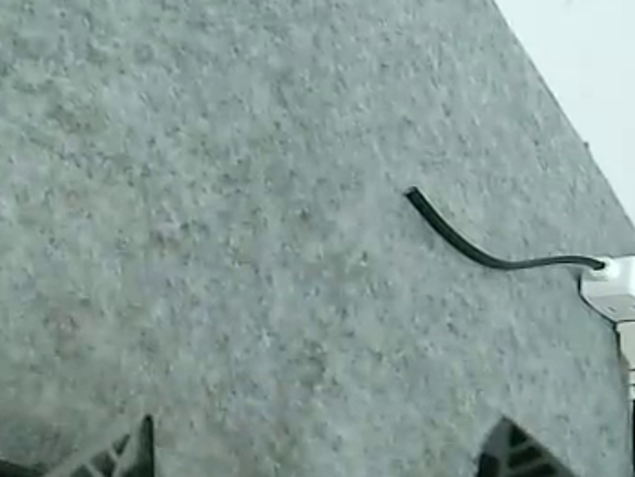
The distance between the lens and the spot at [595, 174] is 46 cm.
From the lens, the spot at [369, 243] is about 28 cm away.
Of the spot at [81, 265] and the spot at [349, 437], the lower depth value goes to the spot at [81, 265].
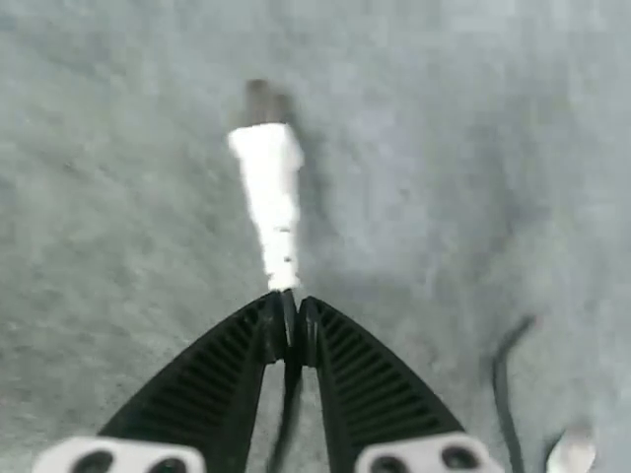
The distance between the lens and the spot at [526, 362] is 19 cm.
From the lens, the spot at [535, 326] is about 18 cm away.
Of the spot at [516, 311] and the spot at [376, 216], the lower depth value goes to the spot at [376, 216].
